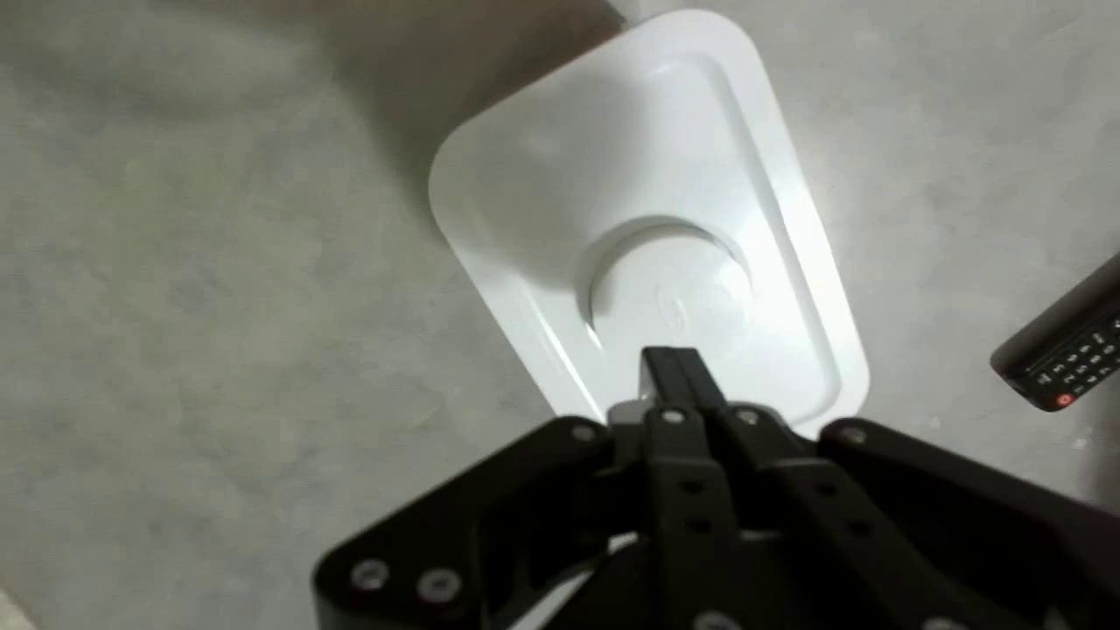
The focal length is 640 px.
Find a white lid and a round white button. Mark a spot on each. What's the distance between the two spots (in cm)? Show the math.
White lid: at (604, 171), depth ≈ 19.8 cm
Round white button: at (674, 293), depth ≈ 21.1 cm
Gap in the image plane ≈ 4.4 cm
Depth gap = 21.1 - 19.8 = 1.3 cm
Distance = √(gap in the image plane² + depth gap²) = √(4.4² + 1.3²) = 4.6 cm
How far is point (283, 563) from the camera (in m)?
0.49
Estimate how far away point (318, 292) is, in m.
0.39
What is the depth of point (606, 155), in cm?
19.6
